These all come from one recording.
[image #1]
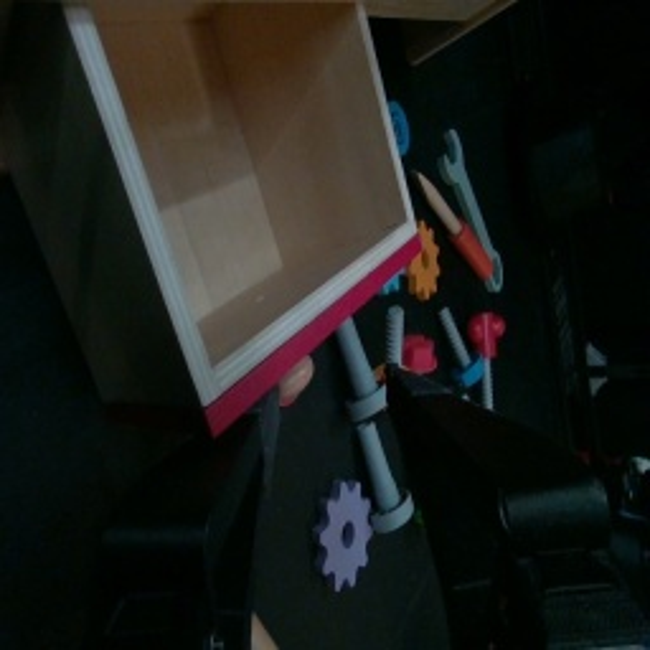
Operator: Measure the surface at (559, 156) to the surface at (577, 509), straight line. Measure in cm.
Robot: 60.0 cm.
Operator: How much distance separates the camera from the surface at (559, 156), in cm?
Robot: 55.7 cm.
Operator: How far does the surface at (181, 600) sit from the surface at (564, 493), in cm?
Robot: 7.0 cm.
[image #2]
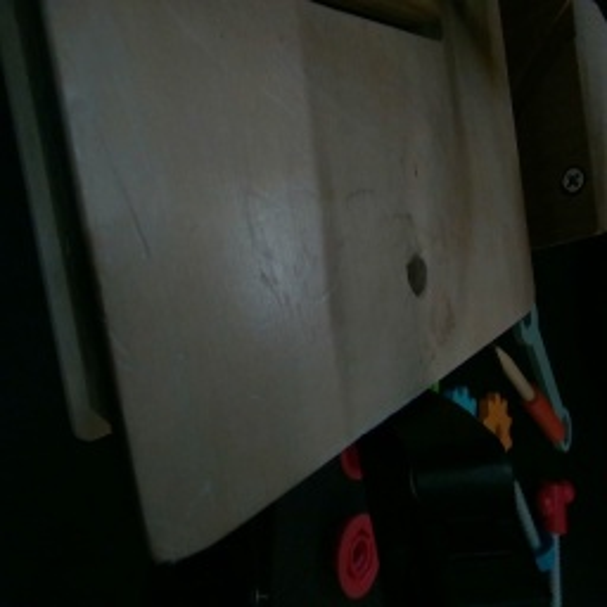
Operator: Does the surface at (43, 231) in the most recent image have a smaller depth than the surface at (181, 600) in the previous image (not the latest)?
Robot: No.
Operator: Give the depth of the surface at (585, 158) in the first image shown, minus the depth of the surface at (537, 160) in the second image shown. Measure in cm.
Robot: 38.4 cm.
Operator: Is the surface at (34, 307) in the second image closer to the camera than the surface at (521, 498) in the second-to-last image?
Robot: No.
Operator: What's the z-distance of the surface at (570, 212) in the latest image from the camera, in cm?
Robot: 15.5 cm.
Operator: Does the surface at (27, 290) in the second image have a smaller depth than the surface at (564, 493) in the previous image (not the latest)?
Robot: No.
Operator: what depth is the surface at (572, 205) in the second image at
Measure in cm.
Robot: 15.4 cm.
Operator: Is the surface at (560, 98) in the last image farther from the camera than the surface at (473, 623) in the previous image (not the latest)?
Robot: Yes.
